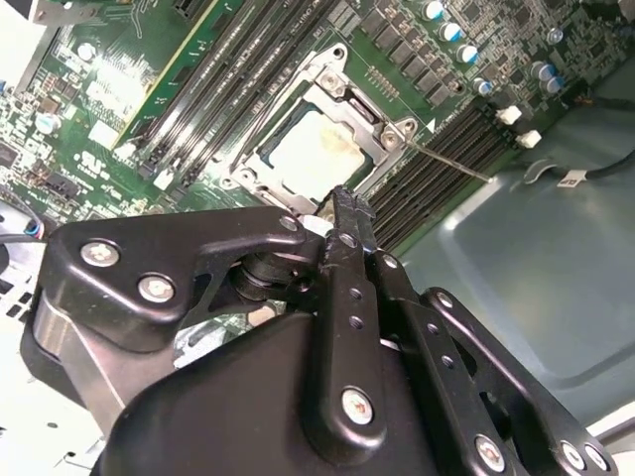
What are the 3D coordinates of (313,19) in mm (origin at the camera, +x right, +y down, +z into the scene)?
(-1, -105, 189)

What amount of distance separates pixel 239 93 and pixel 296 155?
0.043 m

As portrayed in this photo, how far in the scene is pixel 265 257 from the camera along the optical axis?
105mm

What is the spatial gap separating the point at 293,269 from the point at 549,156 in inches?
7.16

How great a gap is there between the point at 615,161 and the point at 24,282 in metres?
0.362

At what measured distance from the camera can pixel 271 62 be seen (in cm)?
19.8

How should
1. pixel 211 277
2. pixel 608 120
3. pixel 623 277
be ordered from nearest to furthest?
1. pixel 211 277
2. pixel 623 277
3. pixel 608 120

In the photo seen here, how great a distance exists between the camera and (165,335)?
68 mm

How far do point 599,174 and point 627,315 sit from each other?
0.247ft

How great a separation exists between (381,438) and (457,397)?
2.2cm

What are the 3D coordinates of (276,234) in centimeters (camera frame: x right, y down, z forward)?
(-1.0, 0.0, 10.6)

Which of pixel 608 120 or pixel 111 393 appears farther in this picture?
pixel 608 120

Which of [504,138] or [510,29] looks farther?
[504,138]

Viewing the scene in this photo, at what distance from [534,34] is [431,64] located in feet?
0.179

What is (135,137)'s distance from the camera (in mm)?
195

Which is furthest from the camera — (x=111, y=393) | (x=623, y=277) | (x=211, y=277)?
(x=623, y=277)

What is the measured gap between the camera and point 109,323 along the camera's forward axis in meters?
0.065

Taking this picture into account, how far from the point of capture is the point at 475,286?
20.7 cm

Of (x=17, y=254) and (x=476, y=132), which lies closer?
(x=476, y=132)

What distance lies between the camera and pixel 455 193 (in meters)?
0.242

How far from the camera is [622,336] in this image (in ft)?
0.459

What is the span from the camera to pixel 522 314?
0.177 m

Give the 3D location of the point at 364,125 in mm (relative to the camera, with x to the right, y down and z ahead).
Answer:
(26, -60, 213)
